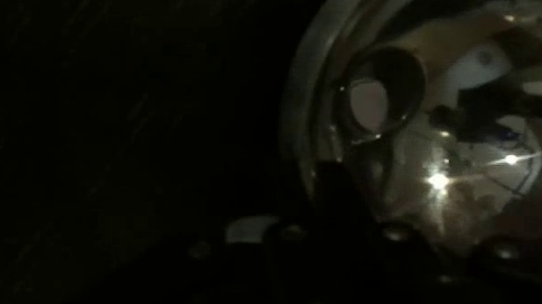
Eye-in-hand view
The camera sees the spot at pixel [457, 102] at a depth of 230 millimeters.
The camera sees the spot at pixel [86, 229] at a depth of 195 millimeters.
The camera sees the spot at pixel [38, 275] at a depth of 189 millimeters.
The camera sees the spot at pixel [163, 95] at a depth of 201 millimeters.
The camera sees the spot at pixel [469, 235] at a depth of 223 millimeters.
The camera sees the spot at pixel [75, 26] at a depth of 184 millimeters.
